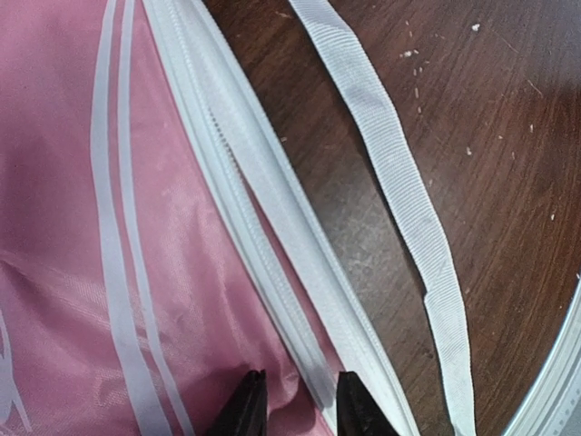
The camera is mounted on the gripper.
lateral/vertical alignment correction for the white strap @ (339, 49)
Move the gripper 14 millimetres right and 106 millimetres up.

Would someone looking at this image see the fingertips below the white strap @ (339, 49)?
Yes.

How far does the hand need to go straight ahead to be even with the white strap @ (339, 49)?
It's 55 millimetres.

